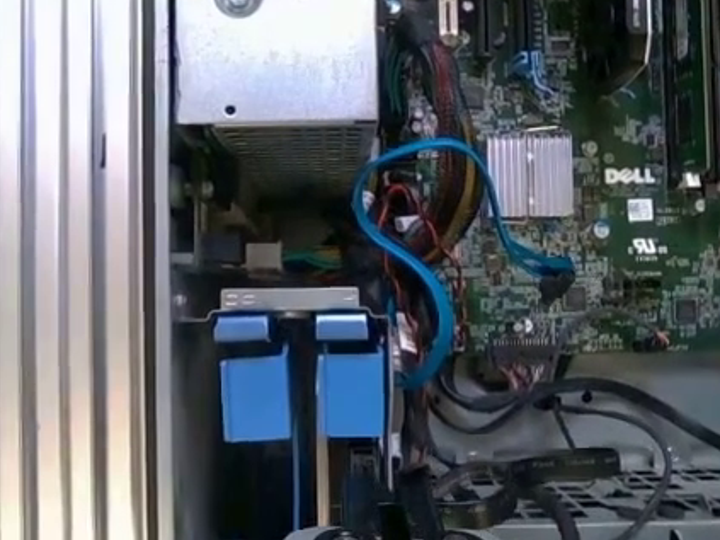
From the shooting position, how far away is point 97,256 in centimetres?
36.1

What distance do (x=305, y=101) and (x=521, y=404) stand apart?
212 millimetres

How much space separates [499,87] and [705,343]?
17.2 centimetres

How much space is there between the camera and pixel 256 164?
26.1 cm

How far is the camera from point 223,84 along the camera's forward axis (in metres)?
0.205

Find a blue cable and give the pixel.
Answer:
(426, 280)

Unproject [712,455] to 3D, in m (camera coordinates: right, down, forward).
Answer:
(0.185, 0.098, 0.357)

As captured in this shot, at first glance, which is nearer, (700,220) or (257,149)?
(257,149)

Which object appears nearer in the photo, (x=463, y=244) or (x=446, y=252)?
(x=446, y=252)

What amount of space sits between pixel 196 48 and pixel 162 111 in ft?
0.076

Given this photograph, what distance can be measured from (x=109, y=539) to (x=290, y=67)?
0.276 metres

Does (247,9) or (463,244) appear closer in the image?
(247,9)

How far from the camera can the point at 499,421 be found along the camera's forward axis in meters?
0.354

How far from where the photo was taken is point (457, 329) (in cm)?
34.2

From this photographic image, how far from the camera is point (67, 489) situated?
35.1 centimetres

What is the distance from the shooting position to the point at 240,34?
20.6 cm

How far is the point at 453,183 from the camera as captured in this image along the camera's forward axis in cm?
29.1

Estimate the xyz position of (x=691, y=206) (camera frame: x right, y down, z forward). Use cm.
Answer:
(17.3, -3.3, 36.0)
